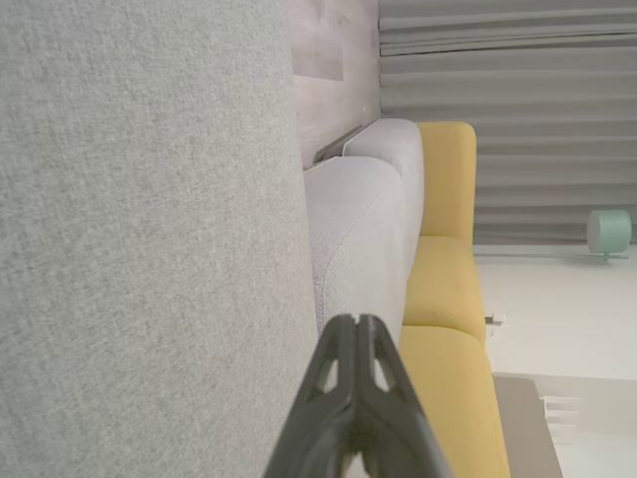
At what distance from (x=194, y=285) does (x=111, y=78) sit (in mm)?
84

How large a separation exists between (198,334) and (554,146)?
12.413ft

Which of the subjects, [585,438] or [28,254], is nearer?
[28,254]

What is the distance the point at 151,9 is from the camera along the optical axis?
0.615 ft

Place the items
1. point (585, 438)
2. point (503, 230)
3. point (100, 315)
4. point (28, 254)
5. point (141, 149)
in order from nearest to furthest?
point (28, 254), point (100, 315), point (141, 149), point (585, 438), point (503, 230)

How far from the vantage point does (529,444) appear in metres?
1.529

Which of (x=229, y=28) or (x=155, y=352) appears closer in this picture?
(x=155, y=352)

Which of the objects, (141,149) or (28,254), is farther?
(141,149)

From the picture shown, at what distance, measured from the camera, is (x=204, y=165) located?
220 mm

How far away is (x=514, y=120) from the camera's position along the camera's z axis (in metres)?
3.482

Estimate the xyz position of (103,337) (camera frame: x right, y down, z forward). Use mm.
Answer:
(-68, 32, 155)

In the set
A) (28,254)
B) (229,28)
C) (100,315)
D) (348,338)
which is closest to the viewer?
(348,338)

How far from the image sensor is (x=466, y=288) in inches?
81.33

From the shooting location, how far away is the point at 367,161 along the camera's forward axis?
1.506 meters

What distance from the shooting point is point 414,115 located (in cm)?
360.8

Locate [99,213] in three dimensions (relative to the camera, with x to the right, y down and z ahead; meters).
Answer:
(-0.068, -0.008, 0.157)

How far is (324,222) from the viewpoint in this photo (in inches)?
30.93

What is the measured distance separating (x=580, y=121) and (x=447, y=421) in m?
2.967

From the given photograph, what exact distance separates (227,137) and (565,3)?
373.7cm

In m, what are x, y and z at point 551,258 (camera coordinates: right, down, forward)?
(1.673, 0.137, 3.349)

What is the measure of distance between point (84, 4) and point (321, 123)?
5.932ft

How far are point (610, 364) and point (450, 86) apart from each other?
2272 millimetres

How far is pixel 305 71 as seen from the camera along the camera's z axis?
5.593 ft
